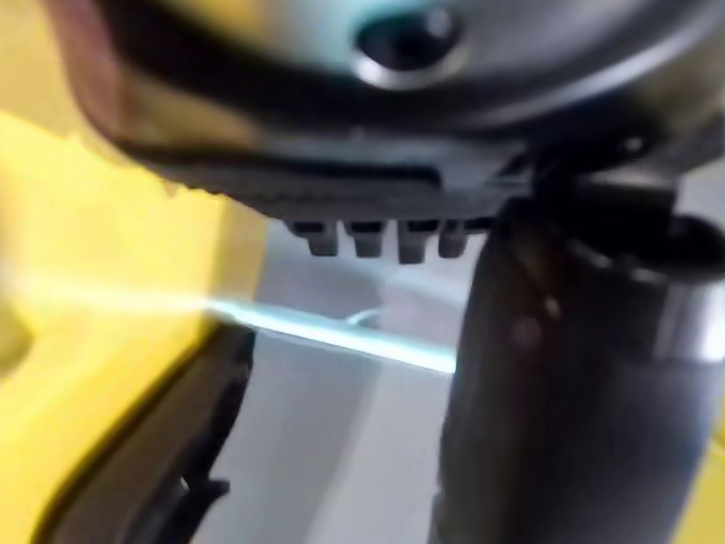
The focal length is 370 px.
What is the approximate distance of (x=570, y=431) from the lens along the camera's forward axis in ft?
0.157

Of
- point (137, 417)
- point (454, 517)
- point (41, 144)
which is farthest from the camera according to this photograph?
point (137, 417)

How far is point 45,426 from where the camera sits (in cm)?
16.2

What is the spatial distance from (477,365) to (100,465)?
0.225 metres

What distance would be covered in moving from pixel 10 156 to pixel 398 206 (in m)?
0.085

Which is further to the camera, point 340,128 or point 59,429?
point 59,429

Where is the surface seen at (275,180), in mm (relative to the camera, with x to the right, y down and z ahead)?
(-14, -15, 62)

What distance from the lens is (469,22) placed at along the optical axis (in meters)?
0.043

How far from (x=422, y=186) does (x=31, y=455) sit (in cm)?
20.1

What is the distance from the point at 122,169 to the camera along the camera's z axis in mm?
122

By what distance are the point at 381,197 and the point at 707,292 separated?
0.049m

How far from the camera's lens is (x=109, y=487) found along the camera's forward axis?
0.629ft

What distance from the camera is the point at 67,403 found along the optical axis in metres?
0.168

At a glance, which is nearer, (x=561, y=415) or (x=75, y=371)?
(x=561, y=415)

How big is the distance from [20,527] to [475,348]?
0.203 meters

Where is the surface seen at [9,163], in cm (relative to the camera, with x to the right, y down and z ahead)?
(-7.7, -2.3, 8.5)

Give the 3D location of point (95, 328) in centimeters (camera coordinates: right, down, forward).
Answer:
(-12.3, 2.7, 17.6)

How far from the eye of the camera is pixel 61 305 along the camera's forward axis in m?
0.154

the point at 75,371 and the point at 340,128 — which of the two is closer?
the point at 340,128

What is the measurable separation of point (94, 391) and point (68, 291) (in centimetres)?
5.6

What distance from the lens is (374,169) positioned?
2.25 inches

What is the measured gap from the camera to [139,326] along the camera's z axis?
0.208m

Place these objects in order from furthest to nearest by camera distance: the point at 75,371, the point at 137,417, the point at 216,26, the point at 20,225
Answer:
1. the point at 137,417
2. the point at 75,371
3. the point at 20,225
4. the point at 216,26
